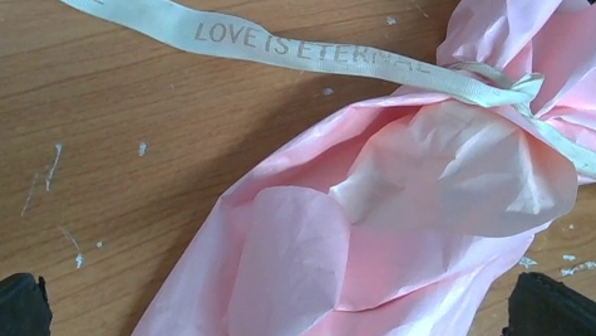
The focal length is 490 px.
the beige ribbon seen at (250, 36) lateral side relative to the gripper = Left.
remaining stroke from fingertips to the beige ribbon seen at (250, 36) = 15.8 cm.
